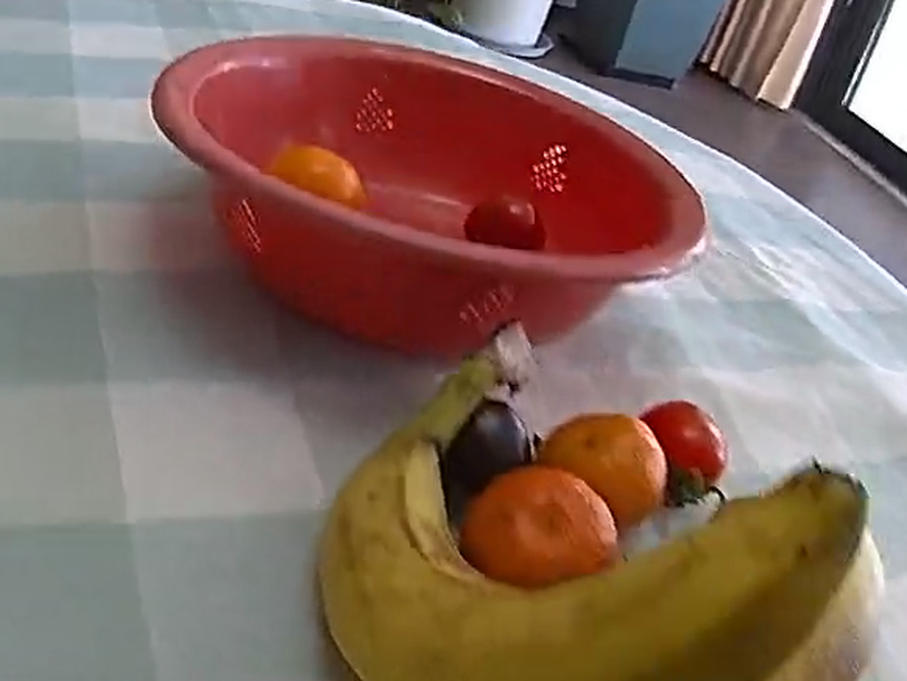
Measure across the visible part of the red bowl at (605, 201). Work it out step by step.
True span ≈ 15.7 cm
Opposite edges: (170, 141), (675, 267)
Span in the image = sqrt((675 - 170)^2 + (267 - 141)^2) = 520 px
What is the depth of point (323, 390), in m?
0.294
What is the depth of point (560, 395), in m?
0.318
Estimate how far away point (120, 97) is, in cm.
42.8
